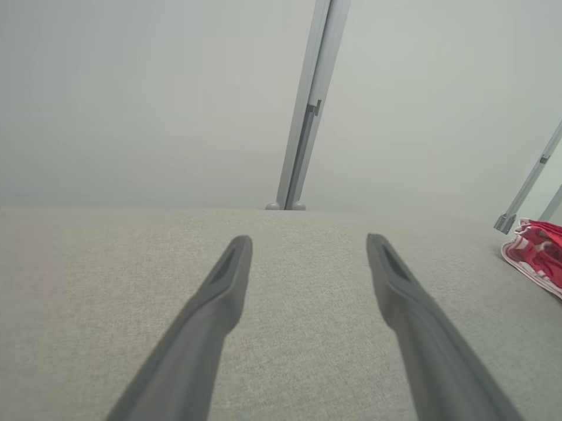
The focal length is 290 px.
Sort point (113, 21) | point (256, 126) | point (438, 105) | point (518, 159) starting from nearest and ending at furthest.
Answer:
point (113, 21) → point (256, 126) → point (438, 105) → point (518, 159)

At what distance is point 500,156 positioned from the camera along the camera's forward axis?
3.063ft

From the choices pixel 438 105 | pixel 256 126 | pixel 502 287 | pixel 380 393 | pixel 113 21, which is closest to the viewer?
pixel 380 393

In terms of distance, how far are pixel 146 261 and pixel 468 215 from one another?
3.708ft

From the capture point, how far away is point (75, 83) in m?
0.51

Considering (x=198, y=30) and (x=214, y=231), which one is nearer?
(x=214, y=231)

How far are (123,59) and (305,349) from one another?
54.8 cm

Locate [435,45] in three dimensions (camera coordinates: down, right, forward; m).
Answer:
(-0.410, 0.382, 0.681)

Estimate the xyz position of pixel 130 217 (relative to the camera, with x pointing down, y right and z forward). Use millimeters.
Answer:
(8, -168, 342)

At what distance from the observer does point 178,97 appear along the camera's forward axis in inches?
22.35

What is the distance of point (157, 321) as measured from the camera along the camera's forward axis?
0.21 m

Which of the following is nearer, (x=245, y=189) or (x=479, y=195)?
(x=245, y=189)

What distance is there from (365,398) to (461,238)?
0.39 m

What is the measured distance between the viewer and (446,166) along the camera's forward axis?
34.73 inches

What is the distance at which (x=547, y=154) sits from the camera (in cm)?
98.1

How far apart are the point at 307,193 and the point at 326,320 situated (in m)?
0.56

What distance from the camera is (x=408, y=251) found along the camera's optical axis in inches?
14.76

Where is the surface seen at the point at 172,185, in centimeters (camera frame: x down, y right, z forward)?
(-5.3, -22.7, 63.7)

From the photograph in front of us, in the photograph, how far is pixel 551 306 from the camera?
31.7cm

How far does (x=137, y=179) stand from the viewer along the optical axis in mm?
609

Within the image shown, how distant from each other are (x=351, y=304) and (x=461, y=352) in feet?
0.69

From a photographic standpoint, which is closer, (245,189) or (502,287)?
(502,287)

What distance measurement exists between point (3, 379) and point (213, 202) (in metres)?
0.53
